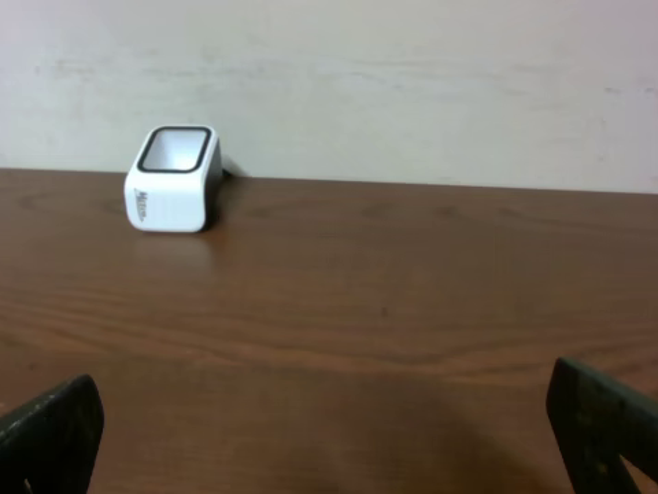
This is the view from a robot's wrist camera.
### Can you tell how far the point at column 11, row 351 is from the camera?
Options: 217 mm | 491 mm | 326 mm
326 mm

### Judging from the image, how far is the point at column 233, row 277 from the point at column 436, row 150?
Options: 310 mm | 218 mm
310 mm

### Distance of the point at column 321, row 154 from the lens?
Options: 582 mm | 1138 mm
582 mm

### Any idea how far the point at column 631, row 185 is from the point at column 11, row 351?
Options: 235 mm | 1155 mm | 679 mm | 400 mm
679 mm

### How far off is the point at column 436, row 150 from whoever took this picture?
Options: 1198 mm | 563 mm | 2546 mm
563 mm

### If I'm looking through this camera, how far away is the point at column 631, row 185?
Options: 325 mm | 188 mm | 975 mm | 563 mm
563 mm

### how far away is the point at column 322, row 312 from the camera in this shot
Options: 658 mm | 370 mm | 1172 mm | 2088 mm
370 mm

